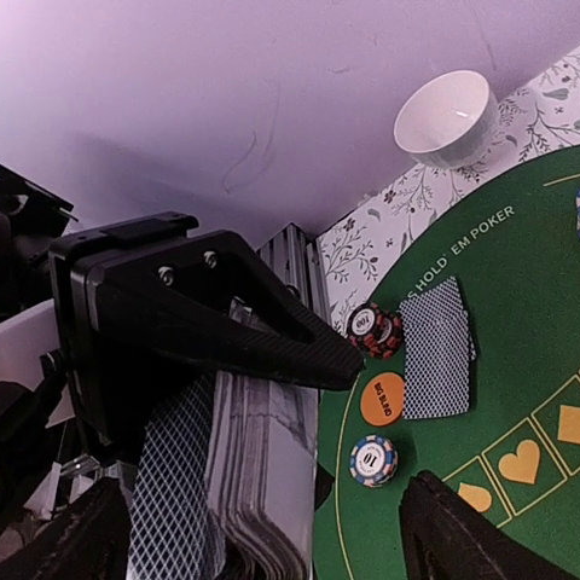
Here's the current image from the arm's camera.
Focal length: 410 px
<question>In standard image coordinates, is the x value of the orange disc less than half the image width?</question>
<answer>no</answer>
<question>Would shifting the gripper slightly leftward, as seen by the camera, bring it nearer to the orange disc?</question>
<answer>no</answer>
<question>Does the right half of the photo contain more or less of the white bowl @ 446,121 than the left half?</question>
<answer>more</answer>
